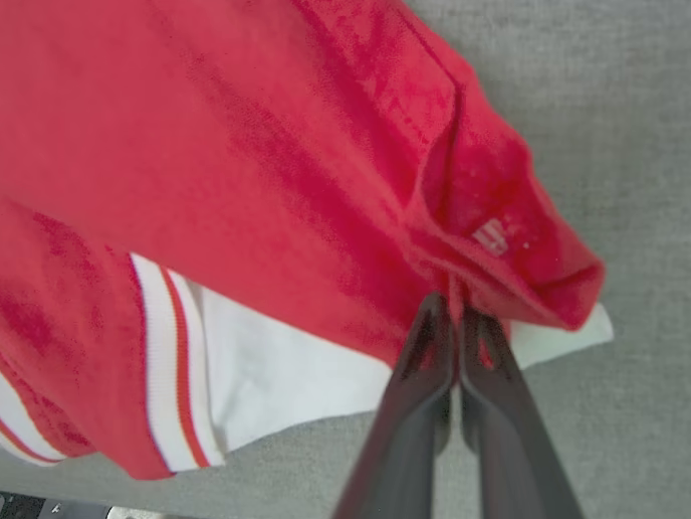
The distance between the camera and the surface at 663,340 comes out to 11.8 cm.
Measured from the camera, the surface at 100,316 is 16.7 cm away.
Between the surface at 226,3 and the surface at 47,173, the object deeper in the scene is the surface at 47,173.
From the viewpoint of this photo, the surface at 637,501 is 13.1 cm away.
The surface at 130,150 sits 15.0 cm from the camera.
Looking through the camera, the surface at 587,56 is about 11.2 cm away.
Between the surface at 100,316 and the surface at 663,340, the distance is 16.6 cm.
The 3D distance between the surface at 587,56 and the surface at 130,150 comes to 12.4 cm.
